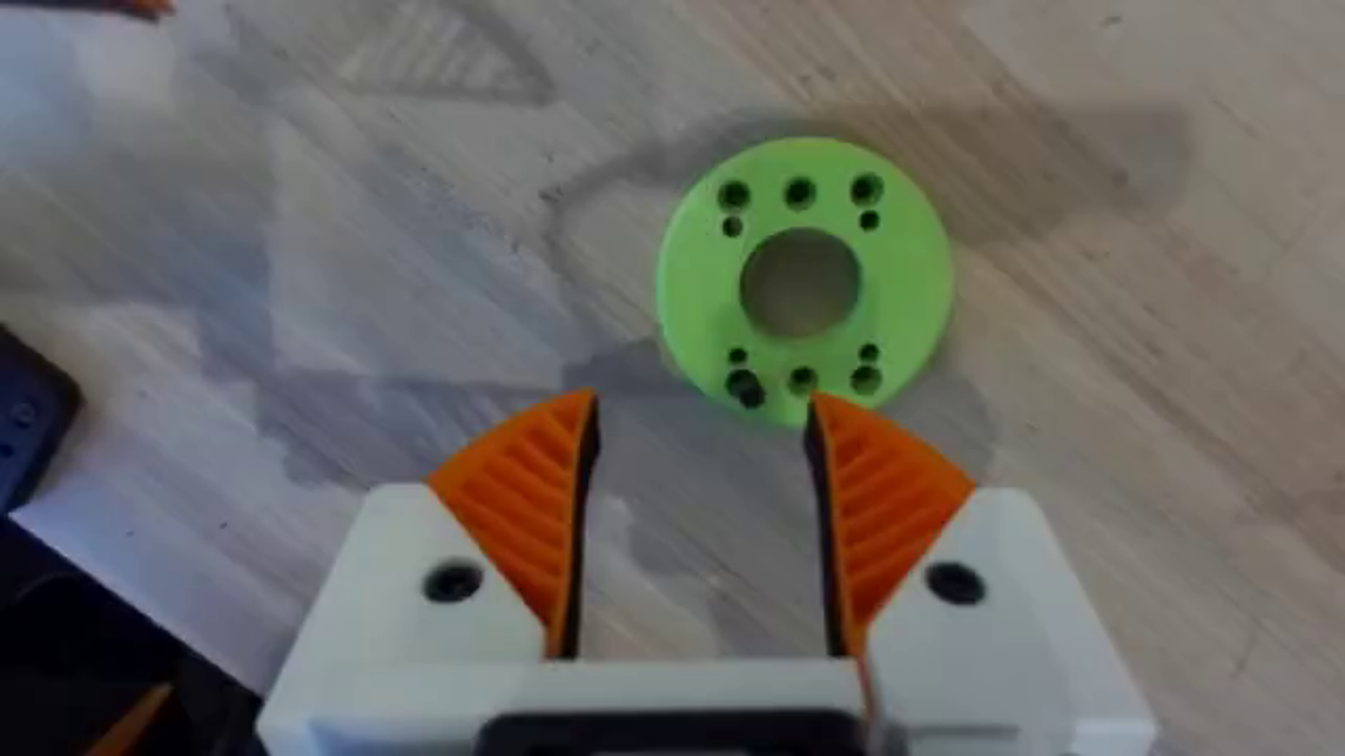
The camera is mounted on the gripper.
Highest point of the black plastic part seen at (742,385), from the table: 2 cm
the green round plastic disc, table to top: 2 cm
